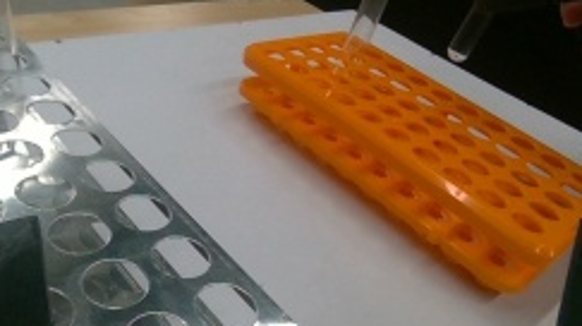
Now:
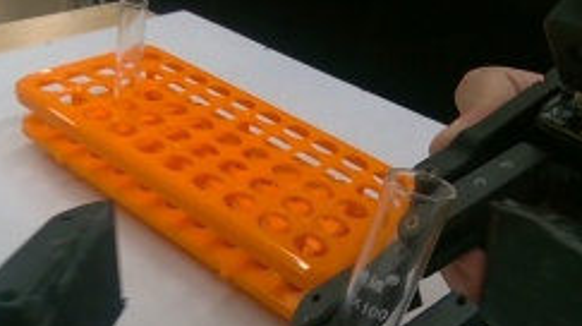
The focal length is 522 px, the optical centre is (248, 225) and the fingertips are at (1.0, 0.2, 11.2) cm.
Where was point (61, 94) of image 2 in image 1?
[284, 63]
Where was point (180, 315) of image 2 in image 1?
[384, 269]
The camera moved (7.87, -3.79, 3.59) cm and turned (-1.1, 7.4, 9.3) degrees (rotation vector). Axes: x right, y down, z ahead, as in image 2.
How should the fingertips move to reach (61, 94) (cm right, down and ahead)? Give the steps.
Match in image 1: (284, 63)
Lens distortion: small
Corrected for the turn = (284, 63) rotated by (1.1, -7.4, -9.3) degrees = (189, 53)
Parallax in x = 189 - 61 = 128 px
Pixels from centre = 189 - 248 = -59 px
Depth = (focal length × move right - pixels from centre × move ahead) / parallax = (522 × 7.87 - (-59) × 3.59) / 128 = (4108.14 - (-211.81)) / 128 = 4319.95 / 128 = 33.7 cm
Right of the camera = (x - centre x) × depth / focal length = (61 - 248) × 33.7 / 522 = -12.1 cm
Down from the camera = (y - centre y) × depth / focal length = (94 - 225) × 33.7 / 522 = -8.5 cm
From the fingertips = (right, down, depth) - fingertips = (-12.1, -8.5, 33.7) - (1.0, 0.2, 11.2) = (-13.1, -8.7, 22.5) cm
Would the fingertips close on that exact spot? no
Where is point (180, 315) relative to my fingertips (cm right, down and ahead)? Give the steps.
Match in image 1: (384, 269)
Lens distortion: small
Corrected for the turn = (384, 269) rotated by (1.1, -7.4, -9.3) degrees = (318, 241)
Parallax in x = 318 - 180 = 138 px
Pixels from centre = 318 - 248 = 70 px
Depth = (focal length × move right - pixels from centre × move ahead) / parallax = (522 × 7.87 - 70 × 3.59) / 138 = (4108.14 - 251.3) / 138 = 3856.84 / 138 = 27.9 cm
Right of the camera = (x - centre x) × depth / focal length = (180 - 248) × 27.9 / 522 = -3.6 cm
Down from the camera = (y - centre y) × depth / focal length = (315 - 225) × 27.9 / 522 = 4.8 cm
From the fingertips = (right, down, depth) - fingertips = (-3.6, 4.8, 27.9) - (1.0, 0.2, 11.2) = (-4.6, 4.6, 16.7) cm
Would the fingertips close on that exact spot? no
